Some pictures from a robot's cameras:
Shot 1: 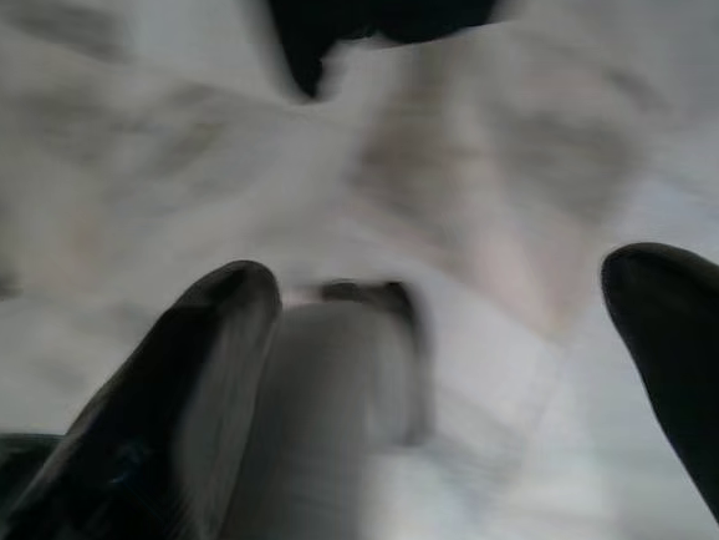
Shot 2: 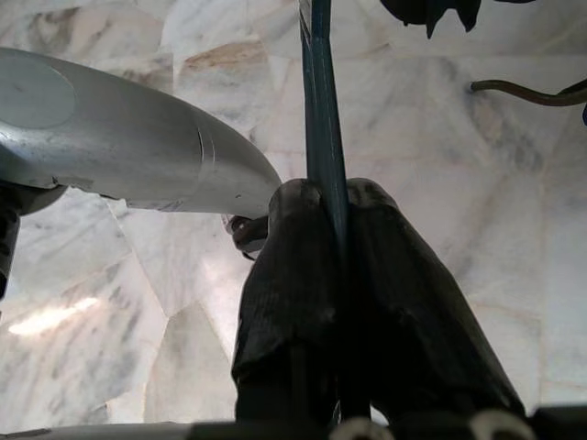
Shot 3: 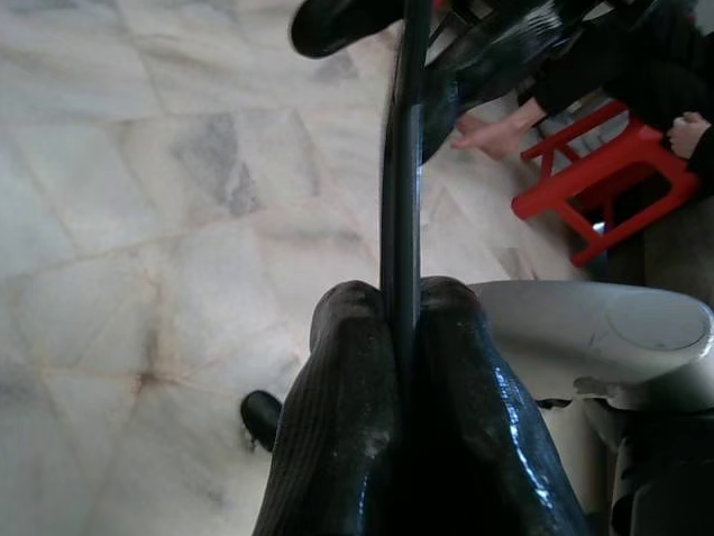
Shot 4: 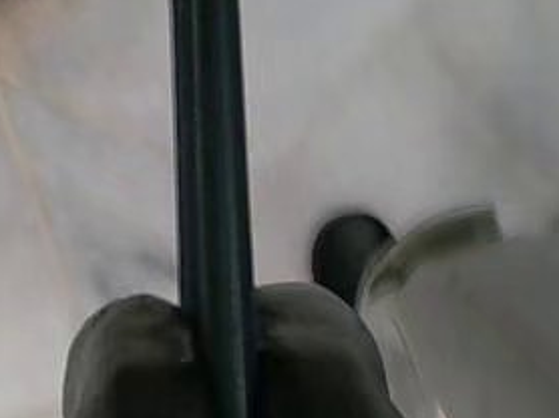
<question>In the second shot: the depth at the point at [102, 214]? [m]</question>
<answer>1.078</answer>
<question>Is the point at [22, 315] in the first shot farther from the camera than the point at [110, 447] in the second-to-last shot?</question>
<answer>yes</answer>
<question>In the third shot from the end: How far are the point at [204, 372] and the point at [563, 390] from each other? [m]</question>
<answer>0.669</answer>
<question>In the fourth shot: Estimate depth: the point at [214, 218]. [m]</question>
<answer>0.081</answer>
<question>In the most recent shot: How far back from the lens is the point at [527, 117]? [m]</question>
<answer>0.648</answer>
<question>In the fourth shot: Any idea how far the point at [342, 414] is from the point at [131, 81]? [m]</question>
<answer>0.582</answer>
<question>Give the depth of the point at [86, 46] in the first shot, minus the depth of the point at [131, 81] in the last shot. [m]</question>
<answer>0.198</answer>
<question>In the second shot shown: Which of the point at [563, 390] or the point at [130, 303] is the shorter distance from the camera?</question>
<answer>point at [563, 390]</answer>
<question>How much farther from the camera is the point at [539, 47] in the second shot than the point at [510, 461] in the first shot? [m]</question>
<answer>0.284</answer>
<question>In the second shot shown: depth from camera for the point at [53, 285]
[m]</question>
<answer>1.014</answer>
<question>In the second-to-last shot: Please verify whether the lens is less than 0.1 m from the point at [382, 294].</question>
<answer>yes</answer>
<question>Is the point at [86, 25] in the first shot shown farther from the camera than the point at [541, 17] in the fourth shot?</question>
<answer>yes</answer>
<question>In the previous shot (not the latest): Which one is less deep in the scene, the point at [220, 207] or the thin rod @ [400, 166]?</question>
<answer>thin rod @ [400, 166]</answer>
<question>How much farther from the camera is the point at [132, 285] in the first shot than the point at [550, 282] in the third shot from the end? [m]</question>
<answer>0.135</answer>
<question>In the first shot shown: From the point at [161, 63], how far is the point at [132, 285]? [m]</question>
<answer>0.368</answer>
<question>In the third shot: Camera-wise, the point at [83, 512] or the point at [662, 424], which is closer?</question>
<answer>point at [662, 424]</answer>
